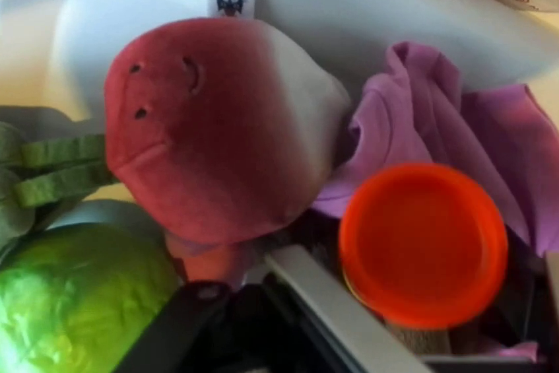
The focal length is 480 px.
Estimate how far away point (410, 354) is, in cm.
8.6
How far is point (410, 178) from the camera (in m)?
0.13
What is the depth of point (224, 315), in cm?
10.5
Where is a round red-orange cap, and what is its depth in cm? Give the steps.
Pixel: (422, 236)
Edges: (339, 246), (507, 246)
Apparent size = 507 - 339 = 168 px
Actual size ≈ 4.3 cm
Distance = focal length · actual size / apparent size = 480 · 4.3 / 168 = 12.3 cm
